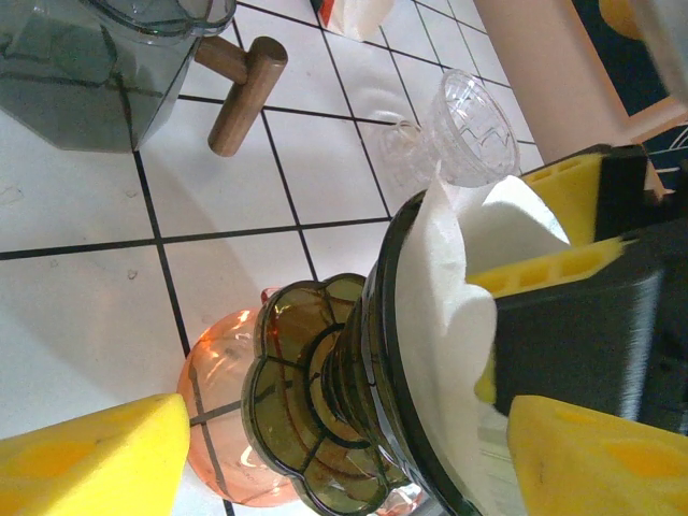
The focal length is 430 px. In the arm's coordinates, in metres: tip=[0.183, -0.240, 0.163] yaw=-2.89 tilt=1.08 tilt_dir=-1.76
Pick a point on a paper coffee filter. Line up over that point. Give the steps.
Paper coffee filter: pixel (441, 366)
Where the gripper would land: (144, 444)
Offset right in the image: about 0.009 m
Offset up in the image: about 0.009 m
Image right, in the arm's axes = (cos(yaw), sin(yaw)) = (cos(-2.89), sin(-2.89)) = (-0.969, -0.249)
Image up, in the arm's axes = (-sin(yaw), cos(yaw)) = (0.249, -0.969)
Move = offset right * image right + offset up * image up = 0.009 * (-0.969, -0.249) + 0.009 * (0.249, -0.969) = (-0.006, -0.011) m
Goal = tip + move = (0.183, -0.240) + (-0.006, -0.011) = (0.177, -0.251) m
Length of the move = sqrt((-0.006)^2 + (-0.011)^2) = 0.013 m
Already lined up (within 0.02 m)? 0.013 < 0.02, so yes
